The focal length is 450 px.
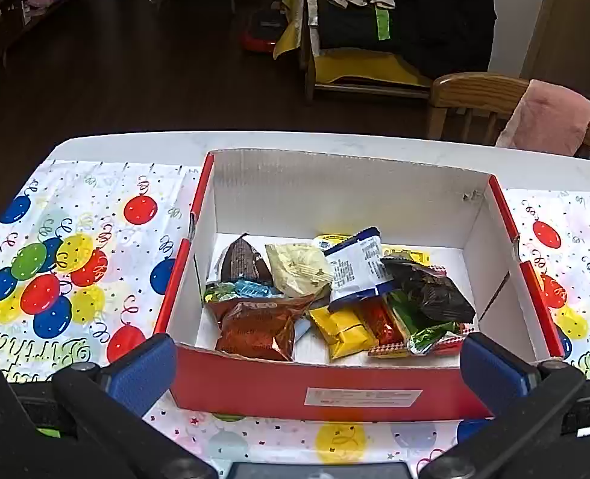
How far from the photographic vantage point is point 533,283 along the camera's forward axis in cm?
32.0

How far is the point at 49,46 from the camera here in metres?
2.648

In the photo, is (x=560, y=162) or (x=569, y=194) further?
(x=560, y=162)

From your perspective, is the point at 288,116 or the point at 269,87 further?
the point at 269,87

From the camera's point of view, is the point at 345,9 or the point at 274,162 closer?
the point at 274,162

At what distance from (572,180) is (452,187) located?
0.326m

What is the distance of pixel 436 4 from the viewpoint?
1.680 metres

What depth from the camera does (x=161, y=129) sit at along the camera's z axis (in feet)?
6.273

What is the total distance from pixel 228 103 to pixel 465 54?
1.136 meters

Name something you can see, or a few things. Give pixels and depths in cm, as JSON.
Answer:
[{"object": "red cardboard box", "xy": [264, 383], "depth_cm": 28.8}, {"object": "pink cloth", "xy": [548, 118], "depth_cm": 78.1}, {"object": "balloon-print tablecloth", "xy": [47, 275], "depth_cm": 43.0}, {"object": "brown foil packet", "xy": [258, 326], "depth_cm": 31.7}]

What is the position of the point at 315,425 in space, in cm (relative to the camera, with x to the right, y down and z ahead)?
(1.5, 15.0, 34.2)

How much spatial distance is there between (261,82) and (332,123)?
0.520m

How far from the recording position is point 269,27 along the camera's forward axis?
8.510 ft

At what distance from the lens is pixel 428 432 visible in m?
0.338

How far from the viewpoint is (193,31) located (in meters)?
2.766

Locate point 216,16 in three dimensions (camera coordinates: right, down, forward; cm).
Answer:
(-59.7, -162.9, 299.5)

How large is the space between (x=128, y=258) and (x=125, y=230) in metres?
0.044

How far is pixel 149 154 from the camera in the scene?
22.96 inches
